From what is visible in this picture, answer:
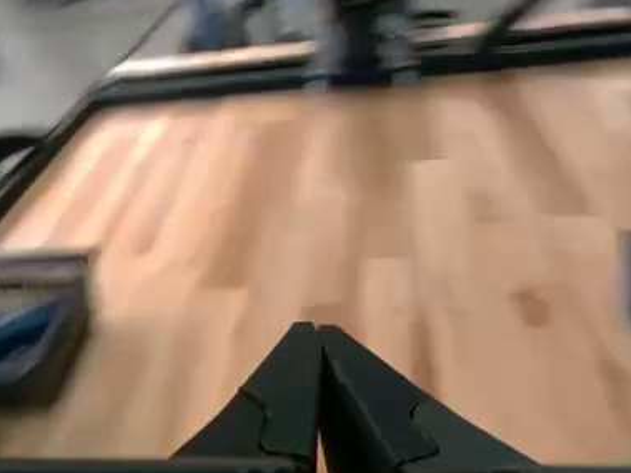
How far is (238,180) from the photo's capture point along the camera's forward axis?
539mm

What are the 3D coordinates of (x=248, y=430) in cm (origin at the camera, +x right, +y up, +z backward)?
(-0.8, -2.3, -6.3)

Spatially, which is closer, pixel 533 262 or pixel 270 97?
pixel 533 262

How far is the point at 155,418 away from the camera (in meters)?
0.316

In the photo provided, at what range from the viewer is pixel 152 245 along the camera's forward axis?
0.465 m

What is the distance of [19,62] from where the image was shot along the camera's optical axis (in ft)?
13.152

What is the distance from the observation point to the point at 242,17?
2.158 m

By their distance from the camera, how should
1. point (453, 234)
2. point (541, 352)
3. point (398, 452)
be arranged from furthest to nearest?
point (453, 234) → point (541, 352) → point (398, 452)

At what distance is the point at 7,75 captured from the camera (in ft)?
12.484

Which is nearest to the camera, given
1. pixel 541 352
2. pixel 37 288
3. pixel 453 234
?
pixel 541 352

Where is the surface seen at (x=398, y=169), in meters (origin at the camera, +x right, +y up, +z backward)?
(0.077, 0.063, -0.522)

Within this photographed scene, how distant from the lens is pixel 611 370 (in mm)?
319

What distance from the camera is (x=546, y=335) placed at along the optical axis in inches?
13.53

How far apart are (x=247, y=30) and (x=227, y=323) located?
2.051 metres

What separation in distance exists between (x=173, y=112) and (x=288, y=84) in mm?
154

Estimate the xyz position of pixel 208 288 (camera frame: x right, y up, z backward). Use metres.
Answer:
(-0.083, -0.040, -0.409)

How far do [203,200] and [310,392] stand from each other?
0.457 m

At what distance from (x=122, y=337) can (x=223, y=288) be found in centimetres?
8.3

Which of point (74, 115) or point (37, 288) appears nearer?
point (37, 288)

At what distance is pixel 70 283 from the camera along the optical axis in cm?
37.3

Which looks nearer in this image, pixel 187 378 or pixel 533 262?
pixel 187 378

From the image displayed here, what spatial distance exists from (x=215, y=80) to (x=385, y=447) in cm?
72.1

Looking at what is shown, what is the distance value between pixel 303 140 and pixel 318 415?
1.734ft
